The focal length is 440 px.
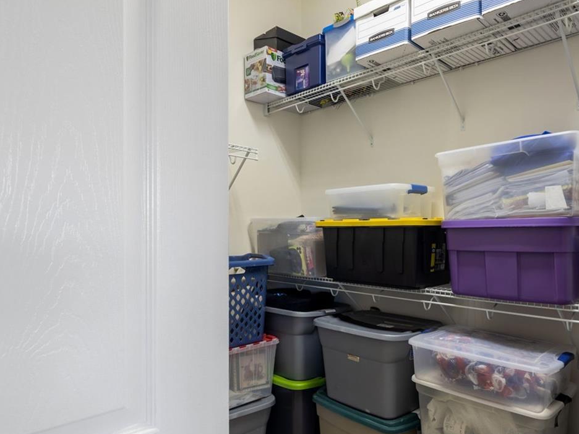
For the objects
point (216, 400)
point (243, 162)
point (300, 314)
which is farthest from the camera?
point (243, 162)

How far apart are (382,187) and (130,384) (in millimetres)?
1444

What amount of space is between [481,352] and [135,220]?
4.09 ft

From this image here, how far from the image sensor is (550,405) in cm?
123

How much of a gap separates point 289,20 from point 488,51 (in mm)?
1415

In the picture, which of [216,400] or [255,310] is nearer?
[216,400]

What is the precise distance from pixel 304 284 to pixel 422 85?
1187 mm

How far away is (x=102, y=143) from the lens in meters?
0.53

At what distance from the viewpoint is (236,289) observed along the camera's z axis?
77.5 inches

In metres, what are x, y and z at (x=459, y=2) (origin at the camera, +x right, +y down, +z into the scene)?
(0.61, -0.76, 1.53)

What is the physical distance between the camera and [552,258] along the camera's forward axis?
1252mm

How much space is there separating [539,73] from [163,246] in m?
1.71

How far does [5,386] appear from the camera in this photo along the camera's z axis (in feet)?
1.52

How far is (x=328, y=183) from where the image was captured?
259 cm

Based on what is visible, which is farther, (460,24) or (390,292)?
(390,292)

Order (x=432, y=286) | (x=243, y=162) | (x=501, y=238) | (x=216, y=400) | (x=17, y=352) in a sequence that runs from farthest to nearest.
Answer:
(x=243, y=162)
(x=432, y=286)
(x=501, y=238)
(x=216, y=400)
(x=17, y=352)

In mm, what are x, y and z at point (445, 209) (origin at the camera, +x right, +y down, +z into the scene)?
(598, -26, 1622)

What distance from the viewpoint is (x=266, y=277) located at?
221 centimetres

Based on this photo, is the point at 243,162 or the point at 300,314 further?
the point at 243,162

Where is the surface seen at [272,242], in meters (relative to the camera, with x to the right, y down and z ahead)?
(-0.08, 0.14, 2.43)

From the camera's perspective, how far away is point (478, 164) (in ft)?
4.91

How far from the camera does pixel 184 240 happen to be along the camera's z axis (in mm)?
573

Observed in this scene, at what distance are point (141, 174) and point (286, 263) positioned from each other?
1.82 meters
